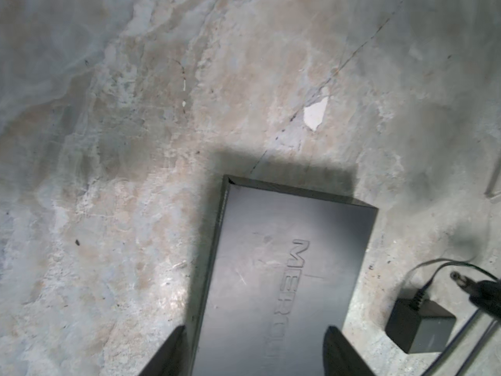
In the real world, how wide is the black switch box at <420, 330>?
5.3 centimetres.
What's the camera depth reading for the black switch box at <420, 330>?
21.8 centimetres.
